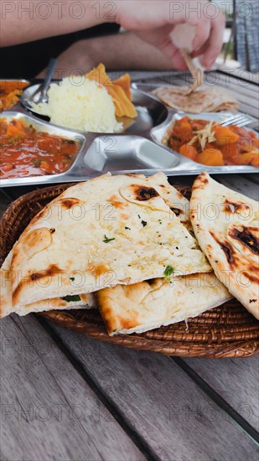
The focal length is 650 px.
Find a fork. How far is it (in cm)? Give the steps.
Position in the image: (238, 120)
Edges: (220, 123), (255, 119)
Apparent size = sqrt((255 - 220)^2 + (123 - 119)^2) = 35 px
Actual size: about 4.9 cm
Depth = focal length * actual size / apparent size = 650 * 4.9 / 35 = 91.0 cm
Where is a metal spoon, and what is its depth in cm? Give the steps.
Position in the image: (45, 84)
Edges: (37, 103), (54, 59)
Apparent size = sqrt((54 - 37)^2 + (103 - 59)^2) = 47 px
Actual size: about 6.5 cm
Depth = focal length * actual size / apparent size = 650 * 6.5 / 47 = 89.9 cm
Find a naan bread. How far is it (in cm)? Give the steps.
Position in the image: (101, 241)
Edges: (11, 263), (178, 221)
Apparent size = sqrt((178 - 11)^2 + (263 - 221)^2) = 172 px
Actual size: about 15.3 cm
Depth = focal length * actual size / apparent size = 650 * 15.3 / 172 = 57.8 cm
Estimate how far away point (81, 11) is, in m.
0.870
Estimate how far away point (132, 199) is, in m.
0.613
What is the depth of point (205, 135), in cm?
80.7
